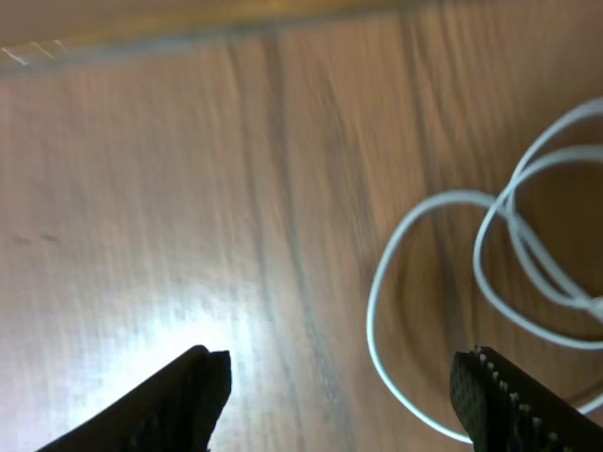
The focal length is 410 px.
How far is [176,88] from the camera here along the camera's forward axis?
212 millimetres

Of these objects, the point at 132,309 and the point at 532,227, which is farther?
the point at 132,309

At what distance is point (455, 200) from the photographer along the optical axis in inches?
7.47

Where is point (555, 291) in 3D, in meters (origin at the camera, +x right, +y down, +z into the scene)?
(0.120, 0.031, 0.180)

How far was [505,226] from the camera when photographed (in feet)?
0.608

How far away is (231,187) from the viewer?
0.204 m

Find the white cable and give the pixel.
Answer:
[602,303]

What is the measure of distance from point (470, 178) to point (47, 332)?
218 millimetres

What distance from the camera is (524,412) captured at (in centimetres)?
6.6

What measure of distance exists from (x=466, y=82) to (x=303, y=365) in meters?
0.159

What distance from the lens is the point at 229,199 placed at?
204 mm

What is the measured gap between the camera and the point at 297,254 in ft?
0.648

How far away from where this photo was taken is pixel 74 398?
20.6 centimetres

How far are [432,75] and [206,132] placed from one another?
11.6 cm

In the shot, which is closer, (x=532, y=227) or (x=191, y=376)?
(x=191, y=376)

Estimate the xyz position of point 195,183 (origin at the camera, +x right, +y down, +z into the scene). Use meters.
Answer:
(-0.052, -0.021, 0.207)

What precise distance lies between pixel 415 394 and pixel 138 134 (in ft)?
0.606

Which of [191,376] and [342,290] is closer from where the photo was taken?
[191,376]
